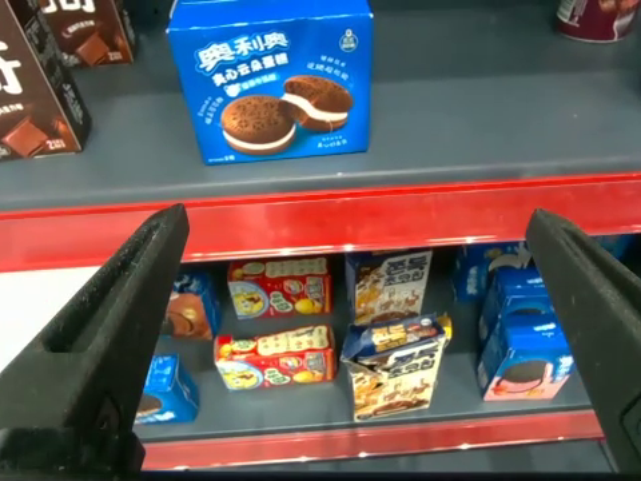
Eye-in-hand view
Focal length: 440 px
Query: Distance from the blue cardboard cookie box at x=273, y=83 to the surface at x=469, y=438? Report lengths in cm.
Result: 53.0 cm
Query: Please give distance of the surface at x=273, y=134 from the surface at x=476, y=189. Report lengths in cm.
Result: 13.4 cm
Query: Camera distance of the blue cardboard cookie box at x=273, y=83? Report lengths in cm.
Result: 25.2 cm
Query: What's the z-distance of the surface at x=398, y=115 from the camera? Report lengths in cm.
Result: 33.1 cm
